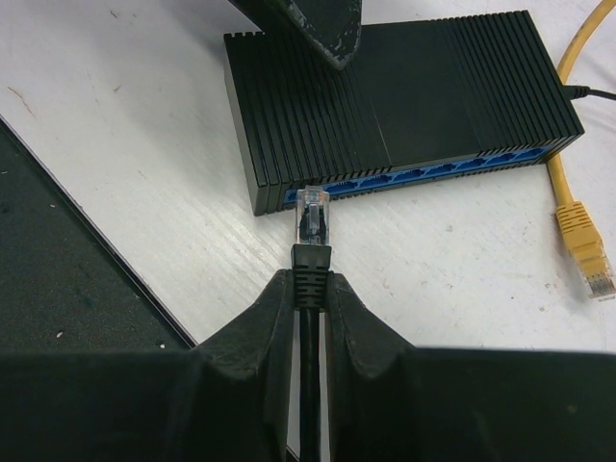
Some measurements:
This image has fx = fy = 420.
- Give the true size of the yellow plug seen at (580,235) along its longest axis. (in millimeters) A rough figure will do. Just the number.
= 43
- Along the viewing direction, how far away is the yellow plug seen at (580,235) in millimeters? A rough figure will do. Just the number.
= 175
